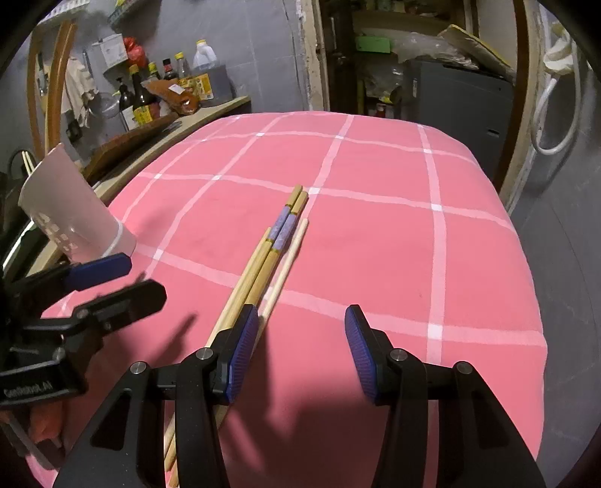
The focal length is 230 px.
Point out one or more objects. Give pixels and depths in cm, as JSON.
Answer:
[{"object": "pink checked tablecloth", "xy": [375, 240], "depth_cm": 15.3}]

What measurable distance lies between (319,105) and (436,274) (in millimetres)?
677

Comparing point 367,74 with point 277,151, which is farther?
point 367,74

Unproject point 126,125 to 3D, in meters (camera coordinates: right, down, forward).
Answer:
(-0.644, -0.472, 0.589)

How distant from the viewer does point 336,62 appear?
0.925m

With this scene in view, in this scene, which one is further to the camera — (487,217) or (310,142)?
(310,142)

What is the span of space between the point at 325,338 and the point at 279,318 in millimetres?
28

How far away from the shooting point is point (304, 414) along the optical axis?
0.297 ft

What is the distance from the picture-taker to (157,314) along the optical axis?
0.136 meters

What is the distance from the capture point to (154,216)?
20.7 centimetres

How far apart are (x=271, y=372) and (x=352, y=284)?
0.227 feet

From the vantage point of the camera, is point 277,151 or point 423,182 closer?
point 423,182

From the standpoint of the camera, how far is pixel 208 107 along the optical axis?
2.007ft

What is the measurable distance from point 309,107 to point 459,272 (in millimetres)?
688

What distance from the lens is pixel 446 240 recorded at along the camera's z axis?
0.472 feet

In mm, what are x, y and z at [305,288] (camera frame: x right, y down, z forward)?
(5, 23, 137)

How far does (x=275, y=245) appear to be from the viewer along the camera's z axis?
154 millimetres

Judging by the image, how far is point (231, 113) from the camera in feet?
2.031
